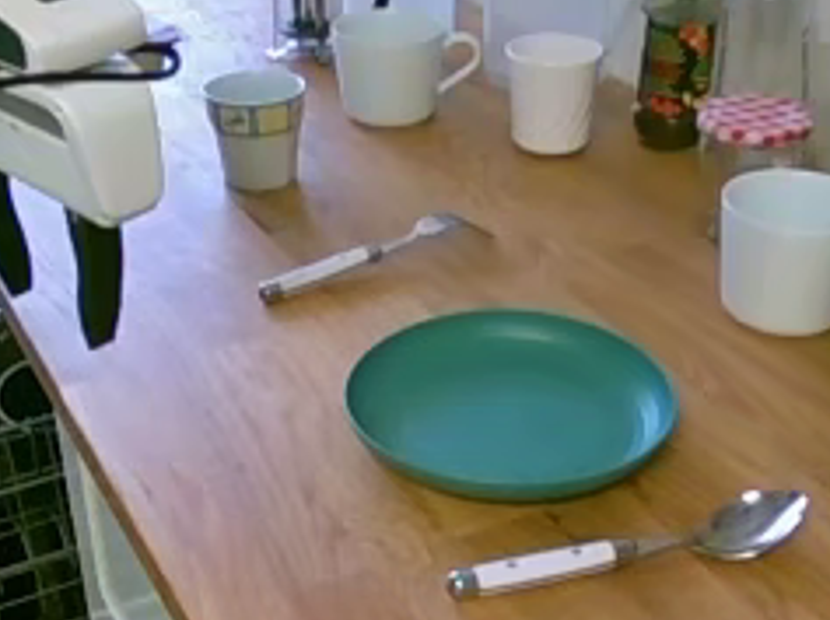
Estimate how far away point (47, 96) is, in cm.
64.4
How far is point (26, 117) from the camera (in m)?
0.691
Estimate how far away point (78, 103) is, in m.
0.642
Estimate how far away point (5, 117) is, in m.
0.703
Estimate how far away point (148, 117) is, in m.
0.668
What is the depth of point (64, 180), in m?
0.685
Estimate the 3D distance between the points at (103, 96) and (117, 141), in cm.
2.2
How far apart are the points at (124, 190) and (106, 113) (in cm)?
3.9
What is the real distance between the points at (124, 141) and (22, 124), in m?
0.068
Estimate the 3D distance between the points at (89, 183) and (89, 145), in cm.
2.1
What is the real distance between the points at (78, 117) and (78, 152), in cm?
1.8
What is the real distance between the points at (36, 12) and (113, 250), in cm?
14.0
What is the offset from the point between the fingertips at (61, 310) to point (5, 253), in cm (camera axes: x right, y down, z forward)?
-3.4, -3.3, 0.4
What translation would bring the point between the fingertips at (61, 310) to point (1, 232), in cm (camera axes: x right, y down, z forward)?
-3.4, -4.5, -0.3
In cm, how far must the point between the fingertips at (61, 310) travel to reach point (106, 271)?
7.3
